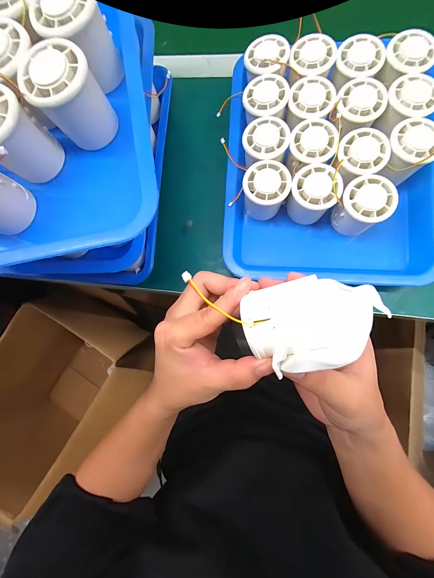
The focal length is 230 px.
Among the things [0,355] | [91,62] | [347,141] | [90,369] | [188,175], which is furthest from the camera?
[90,369]

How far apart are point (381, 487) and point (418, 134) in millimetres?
373

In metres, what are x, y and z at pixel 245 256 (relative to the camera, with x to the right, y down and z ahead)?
(0.040, -0.047, 0.330)

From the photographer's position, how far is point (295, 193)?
277 millimetres

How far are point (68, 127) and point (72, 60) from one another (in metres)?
0.047

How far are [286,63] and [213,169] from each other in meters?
0.152

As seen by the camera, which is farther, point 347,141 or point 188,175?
point 188,175

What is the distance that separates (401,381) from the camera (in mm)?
576

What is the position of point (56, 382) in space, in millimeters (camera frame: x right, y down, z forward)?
(-725, 423, 1054)

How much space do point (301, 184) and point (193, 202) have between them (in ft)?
0.508

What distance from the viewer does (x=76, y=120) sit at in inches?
8.00

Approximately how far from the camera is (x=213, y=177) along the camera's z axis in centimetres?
35.9

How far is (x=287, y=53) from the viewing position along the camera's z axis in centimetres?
29.5

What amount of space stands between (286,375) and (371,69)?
1.237ft

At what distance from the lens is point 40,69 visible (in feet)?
0.598

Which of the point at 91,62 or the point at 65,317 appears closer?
the point at 91,62

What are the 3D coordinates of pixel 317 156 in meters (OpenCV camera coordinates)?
(0.121, -0.159, 0.280)

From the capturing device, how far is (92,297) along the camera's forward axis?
81.6 cm

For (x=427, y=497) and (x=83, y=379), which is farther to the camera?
(x=83, y=379)

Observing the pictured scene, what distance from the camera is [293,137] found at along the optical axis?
28.4 cm

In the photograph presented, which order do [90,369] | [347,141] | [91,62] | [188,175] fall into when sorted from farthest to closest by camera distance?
1. [90,369]
2. [188,175]
3. [347,141]
4. [91,62]

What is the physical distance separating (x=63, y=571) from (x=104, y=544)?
32mm

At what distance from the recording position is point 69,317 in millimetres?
765
